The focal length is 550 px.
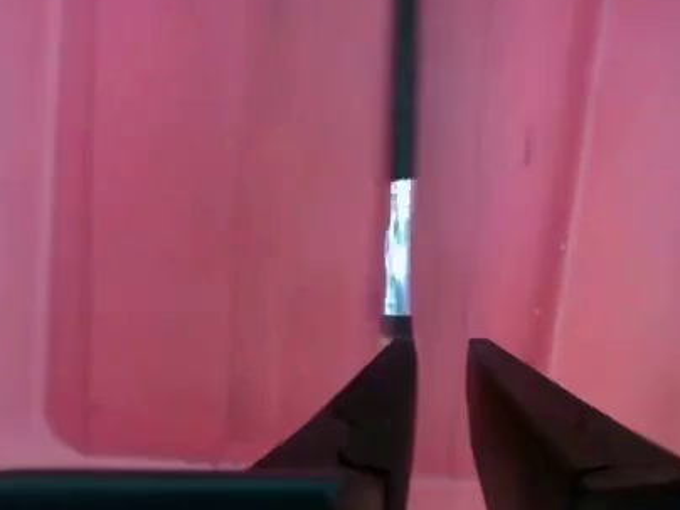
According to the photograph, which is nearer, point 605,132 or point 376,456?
point 376,456

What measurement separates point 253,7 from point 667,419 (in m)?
0.198

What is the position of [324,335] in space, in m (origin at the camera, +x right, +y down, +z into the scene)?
(-0.005, 0.027, 0.181)

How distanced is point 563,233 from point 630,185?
0.093 ft

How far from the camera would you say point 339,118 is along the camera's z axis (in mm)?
174

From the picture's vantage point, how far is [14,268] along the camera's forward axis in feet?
0.584

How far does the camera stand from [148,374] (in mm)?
183

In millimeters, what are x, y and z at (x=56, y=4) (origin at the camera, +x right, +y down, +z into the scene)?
(-84, -74, 171)

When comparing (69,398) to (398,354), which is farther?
(69,398)

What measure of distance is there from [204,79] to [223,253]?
54 millimetres

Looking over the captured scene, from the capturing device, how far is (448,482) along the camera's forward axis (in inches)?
7.34

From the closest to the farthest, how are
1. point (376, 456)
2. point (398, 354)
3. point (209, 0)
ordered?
point (376, 456), point (398, 354), point (209, 0)

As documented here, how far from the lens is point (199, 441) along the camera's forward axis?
185mm

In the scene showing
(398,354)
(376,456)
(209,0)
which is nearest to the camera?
(376,456)

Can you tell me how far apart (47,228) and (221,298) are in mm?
56

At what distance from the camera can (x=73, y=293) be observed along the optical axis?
0.180 meters

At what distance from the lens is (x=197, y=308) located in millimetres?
181

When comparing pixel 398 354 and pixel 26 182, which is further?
pixel 26 182

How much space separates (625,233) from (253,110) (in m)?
0.129

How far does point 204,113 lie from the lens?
17.4 centimetres

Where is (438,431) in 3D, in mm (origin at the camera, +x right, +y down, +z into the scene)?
(34, 61, 185)

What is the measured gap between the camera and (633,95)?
0.568ft

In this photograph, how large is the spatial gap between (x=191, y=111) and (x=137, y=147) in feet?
0.065
